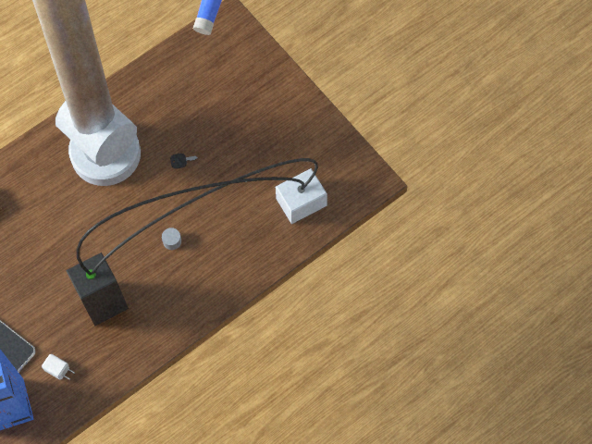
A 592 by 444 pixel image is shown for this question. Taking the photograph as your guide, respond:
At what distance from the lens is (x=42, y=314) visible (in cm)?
210.5

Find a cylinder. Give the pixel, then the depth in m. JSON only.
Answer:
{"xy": [171, 239], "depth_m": 2.132}

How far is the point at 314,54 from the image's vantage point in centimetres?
331.2

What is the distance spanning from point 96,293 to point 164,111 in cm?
42.3

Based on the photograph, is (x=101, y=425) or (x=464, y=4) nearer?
(x=101, y=425)

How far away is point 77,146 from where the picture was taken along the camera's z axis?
7.182 ft

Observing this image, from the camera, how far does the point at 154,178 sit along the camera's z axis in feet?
7.225

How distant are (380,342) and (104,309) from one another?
1.090 metres

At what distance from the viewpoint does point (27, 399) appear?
6.666ft

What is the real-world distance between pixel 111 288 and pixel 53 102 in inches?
54.41

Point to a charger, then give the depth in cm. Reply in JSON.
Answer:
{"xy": [56, 366], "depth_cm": 204.5}

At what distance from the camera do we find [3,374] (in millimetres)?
1863

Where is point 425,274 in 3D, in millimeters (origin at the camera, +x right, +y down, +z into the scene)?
(317, 128, 3066)

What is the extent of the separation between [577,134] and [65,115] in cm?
158.2

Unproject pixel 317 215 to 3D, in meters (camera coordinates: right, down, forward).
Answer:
(0.038, -0.012, 2.171)

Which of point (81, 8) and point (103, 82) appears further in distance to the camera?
point (103, 82)

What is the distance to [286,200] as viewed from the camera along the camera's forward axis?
2.123 meters

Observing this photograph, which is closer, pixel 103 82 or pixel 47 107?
pixel 103 82

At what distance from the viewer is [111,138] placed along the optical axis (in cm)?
207.2
